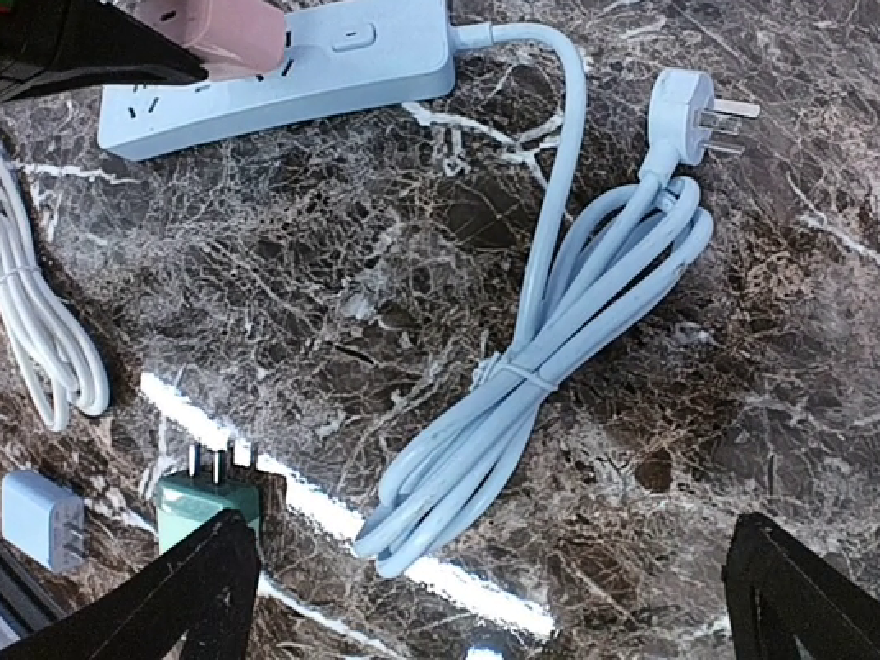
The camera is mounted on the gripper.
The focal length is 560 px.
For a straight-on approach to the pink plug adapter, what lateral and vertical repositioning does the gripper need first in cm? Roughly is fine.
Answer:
left by 9 / up by 9
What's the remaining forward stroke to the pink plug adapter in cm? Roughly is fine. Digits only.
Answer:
11
